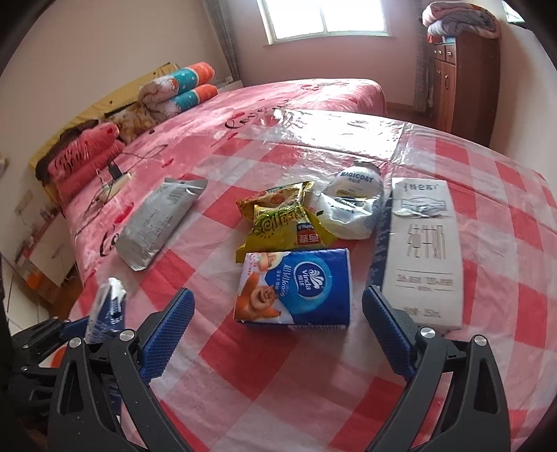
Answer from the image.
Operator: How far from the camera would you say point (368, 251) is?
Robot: 162mm.
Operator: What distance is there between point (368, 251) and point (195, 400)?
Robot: 178mm.
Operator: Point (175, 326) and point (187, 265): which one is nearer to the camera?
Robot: Point (175, 326).
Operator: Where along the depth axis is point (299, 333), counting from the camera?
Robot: 132mm.
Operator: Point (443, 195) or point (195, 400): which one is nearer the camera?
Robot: Point (195, 400).
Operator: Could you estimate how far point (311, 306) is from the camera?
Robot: 120mm.
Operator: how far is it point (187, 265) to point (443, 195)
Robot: 240mm.
